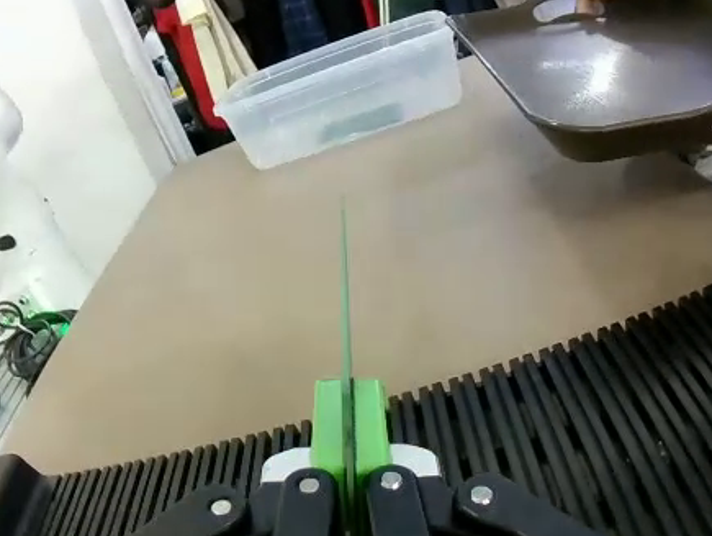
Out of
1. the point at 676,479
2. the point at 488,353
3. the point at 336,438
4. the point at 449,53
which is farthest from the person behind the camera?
the point at 449,53

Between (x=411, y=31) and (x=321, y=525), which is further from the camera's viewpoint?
(x=411, y=31)

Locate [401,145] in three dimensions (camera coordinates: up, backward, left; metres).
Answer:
(0.142, -0.676, -0.054)

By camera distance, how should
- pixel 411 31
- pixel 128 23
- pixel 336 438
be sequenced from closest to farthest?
pixel 336 438, pixel 411 31, pixel 128 23

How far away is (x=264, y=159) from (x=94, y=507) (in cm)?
54.5

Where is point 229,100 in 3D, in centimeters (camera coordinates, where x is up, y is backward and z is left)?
(23.7, -80.4, 17.9)

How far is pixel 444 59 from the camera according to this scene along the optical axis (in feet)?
2.228

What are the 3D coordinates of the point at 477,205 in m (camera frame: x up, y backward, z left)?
(0.051, -0.483, -0.101)

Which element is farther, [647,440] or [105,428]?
[105,428]

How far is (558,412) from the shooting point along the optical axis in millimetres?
253

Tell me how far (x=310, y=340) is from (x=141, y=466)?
0.143m

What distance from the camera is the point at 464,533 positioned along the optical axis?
106 mm

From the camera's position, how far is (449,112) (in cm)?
72.4

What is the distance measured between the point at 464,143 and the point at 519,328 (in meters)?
0.328

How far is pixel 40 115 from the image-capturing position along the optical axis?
1799 millimetres

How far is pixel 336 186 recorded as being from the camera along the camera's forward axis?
636mm

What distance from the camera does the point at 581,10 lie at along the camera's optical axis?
567mm

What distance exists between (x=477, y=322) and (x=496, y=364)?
66mm

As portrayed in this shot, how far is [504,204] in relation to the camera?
0.469m

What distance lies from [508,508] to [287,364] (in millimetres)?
290

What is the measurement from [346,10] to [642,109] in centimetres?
158.9

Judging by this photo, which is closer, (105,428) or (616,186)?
(105,428)

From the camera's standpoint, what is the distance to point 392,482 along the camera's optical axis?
11.6 cm
